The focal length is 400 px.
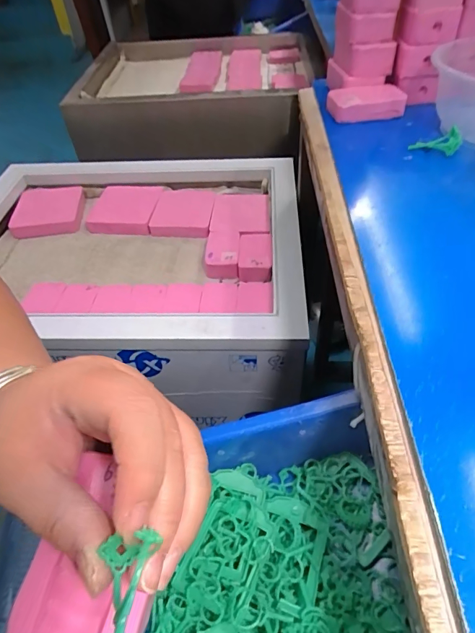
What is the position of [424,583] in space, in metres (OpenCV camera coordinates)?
(0.071, 0.102, 0.152)

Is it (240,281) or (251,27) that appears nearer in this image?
(240,281)

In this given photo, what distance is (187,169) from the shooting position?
0.707 metres

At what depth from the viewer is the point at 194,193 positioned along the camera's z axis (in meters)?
0.686

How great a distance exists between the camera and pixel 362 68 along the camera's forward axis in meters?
0.428

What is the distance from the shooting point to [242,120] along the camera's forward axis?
0.782 metres

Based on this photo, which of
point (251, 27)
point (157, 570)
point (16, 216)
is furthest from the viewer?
point (251, 27)

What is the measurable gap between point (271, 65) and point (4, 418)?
1.024 meters

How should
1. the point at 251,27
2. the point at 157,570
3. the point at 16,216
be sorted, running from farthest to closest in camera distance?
the point at 251,27 → the point at 16,216 → the point at 157,570

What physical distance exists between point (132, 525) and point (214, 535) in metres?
0.183

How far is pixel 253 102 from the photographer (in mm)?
747

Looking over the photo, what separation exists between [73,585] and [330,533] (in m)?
0.183

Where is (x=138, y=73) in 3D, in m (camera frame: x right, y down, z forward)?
(-0.230, -0.568, 0.947)

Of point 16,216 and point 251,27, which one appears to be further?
point 251,27

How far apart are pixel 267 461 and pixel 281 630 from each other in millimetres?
108

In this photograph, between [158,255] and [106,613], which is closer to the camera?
[106,613]

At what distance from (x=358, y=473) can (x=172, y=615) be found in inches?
6.19

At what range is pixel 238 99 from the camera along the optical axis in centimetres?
74.1

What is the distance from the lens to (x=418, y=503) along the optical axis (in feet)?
0.559

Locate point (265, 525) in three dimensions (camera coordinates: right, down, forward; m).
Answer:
(0.019, 0.144, 0.276)

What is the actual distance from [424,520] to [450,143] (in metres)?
0.316

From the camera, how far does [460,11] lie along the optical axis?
1.250 ft

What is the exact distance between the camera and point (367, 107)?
1.327ft
